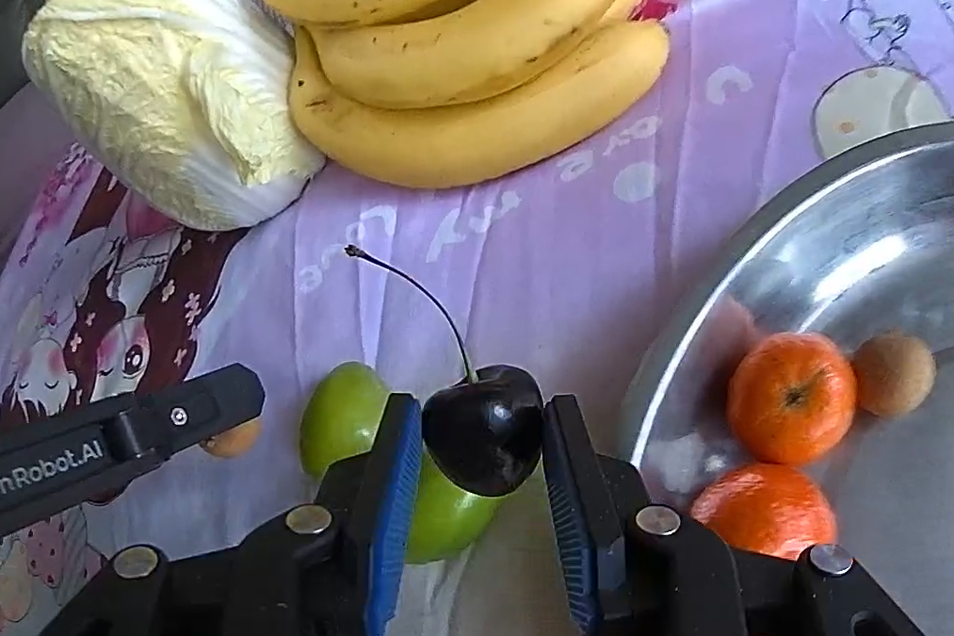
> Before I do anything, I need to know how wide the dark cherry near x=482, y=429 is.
roughly 1.1 inches
